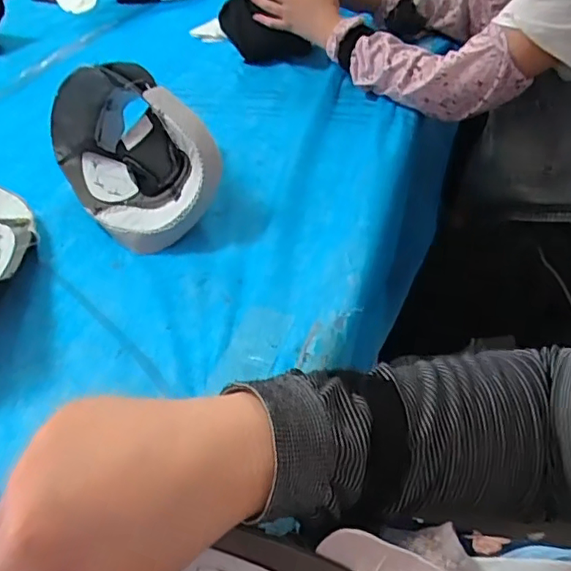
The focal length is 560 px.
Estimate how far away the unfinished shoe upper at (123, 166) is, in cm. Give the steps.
Opposite edges: (61, 83), (198, 221)
Real size ≈ 21.8 cm
Apparent size = √((198 − 61)² + (221 − 83)²) = 194 px
Distance from the camera = focal length × real size / apparent size = 560 × 21.8 / 194 = 62.9 cm
